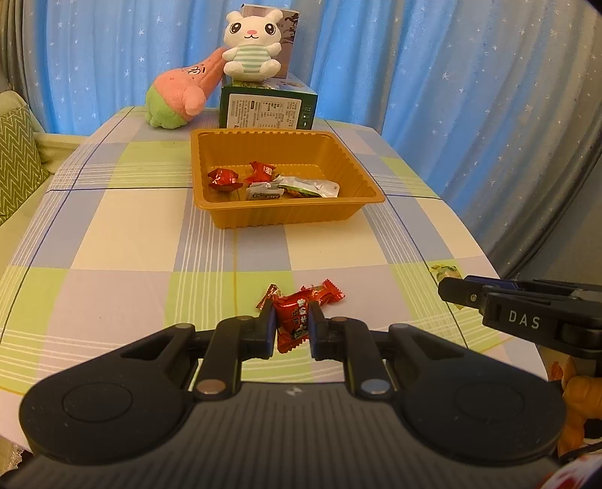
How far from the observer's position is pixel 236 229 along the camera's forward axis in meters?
0.387

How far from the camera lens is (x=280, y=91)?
52.2cm

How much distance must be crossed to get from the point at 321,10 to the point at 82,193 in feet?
2.454

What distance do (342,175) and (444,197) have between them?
82.1cm

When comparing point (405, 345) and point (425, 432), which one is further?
point (405, 345)

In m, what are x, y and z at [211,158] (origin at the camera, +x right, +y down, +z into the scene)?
(-0.146, -0.142, 0.470)

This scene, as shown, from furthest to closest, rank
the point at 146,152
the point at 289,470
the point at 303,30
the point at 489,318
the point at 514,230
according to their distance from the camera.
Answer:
the point at 514,230, the point at 303,30, the point at 146,152, the point at 489,318, the point at 289,470

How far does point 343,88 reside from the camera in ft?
2.774

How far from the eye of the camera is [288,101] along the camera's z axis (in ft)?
1.768

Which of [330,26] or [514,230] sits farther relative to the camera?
[514,230]

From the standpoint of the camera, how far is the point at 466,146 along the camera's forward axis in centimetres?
88.7

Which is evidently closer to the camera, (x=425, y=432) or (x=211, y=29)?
(x=425, y=432)

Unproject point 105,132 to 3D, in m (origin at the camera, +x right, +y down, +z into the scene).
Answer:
(-0.454, -0.256, 0.531)

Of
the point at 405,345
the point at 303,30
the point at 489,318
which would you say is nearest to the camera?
the point at 405,345

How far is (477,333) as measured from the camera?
0.320 m

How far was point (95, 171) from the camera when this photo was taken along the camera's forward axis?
0.415 meters

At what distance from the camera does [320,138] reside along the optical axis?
518 mm

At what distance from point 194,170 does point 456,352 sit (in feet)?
1.200

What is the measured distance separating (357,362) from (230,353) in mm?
37

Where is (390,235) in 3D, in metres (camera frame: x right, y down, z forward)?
(0.159, -0.004, 0.445)

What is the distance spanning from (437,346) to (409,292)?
12.14 inches

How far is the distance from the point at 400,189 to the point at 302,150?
0.737 feet

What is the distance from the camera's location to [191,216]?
0.387 meters
